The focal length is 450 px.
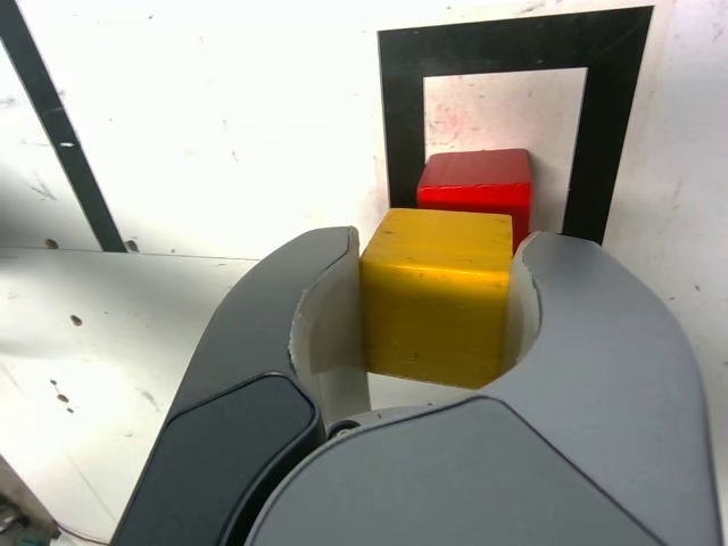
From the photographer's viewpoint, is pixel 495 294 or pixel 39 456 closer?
pixel 495 294

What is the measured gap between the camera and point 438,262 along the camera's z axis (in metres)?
0.114

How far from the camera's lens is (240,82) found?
0.201 m

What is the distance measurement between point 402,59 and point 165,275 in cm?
19.4

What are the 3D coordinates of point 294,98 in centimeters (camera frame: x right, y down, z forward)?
(-3.0, -7.9, 19.9)

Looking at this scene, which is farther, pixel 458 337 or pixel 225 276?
pixel 225 276

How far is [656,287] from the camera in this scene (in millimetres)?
205

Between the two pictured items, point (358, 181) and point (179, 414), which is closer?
point (179, 414)

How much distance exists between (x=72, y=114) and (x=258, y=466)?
0.246 metres

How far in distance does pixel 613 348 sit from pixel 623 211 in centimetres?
14.8

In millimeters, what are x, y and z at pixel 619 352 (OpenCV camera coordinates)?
(40, 12, 68)

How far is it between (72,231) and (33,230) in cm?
3.2

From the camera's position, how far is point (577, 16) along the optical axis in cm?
15.8

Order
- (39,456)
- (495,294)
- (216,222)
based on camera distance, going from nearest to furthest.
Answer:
(495,294)
(216,222)
(39,456)

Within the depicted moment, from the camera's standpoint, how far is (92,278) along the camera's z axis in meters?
0.299

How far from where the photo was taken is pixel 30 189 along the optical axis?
26.8 centimetres

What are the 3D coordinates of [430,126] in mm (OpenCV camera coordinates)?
(30, -63, 191)

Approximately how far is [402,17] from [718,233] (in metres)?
0.159

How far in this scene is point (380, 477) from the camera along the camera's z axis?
5.5cm

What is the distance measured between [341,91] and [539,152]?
88 millimetres

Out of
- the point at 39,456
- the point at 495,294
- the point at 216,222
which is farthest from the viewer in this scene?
the point at 39,456

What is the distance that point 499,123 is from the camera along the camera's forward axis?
0.602 ft

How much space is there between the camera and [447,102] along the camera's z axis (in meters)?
0.184
